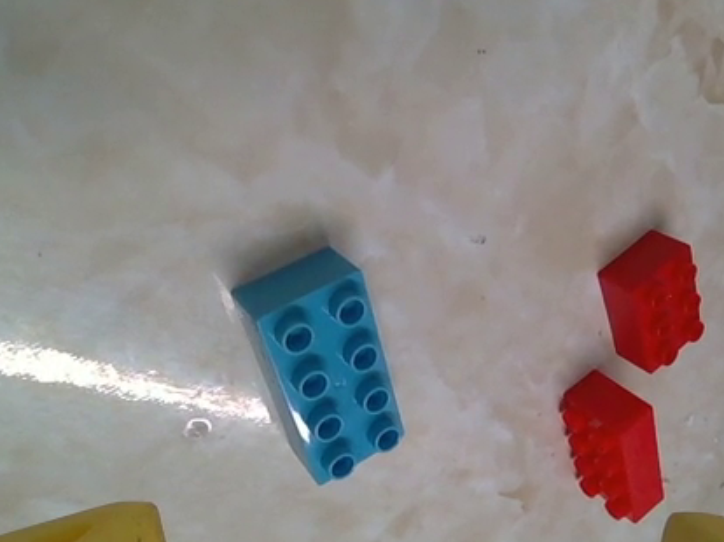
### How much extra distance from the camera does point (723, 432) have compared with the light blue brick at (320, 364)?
Approx. 178 millimetres.

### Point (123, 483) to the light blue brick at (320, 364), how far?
Approx. 66 millimetres.

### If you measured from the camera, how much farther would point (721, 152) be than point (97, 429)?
Approx. 87 millimetres.

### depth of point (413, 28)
Approx. 188 millimetres.

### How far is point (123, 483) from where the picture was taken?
Approx. 196 millimetres.

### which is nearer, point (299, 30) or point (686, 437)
Point (299, 30).

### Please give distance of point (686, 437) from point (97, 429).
Approx. 295 millimetres.

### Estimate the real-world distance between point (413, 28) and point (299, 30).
Approx. 33 millimetres.

